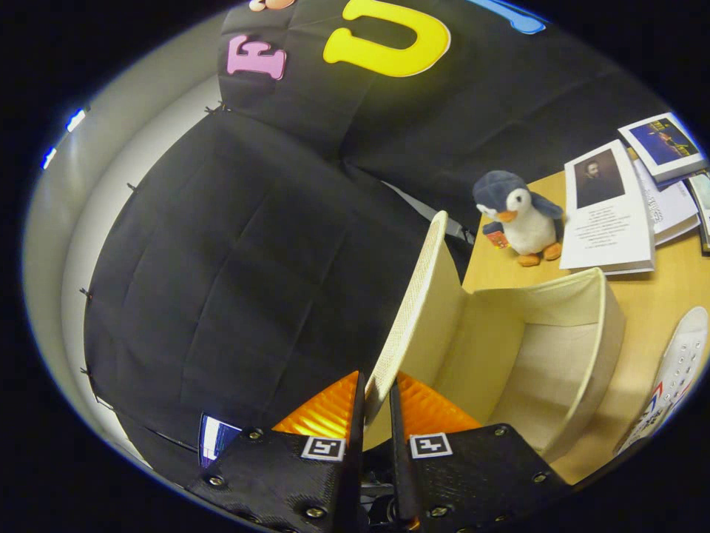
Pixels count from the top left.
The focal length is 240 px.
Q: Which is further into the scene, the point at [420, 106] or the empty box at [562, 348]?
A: the point at [420, 106]
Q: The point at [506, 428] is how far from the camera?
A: 2.1 inches
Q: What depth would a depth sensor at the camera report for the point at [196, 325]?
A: 28.6 inches
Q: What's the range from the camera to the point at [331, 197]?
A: 37.6 inches
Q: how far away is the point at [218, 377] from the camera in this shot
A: 28.3 inches
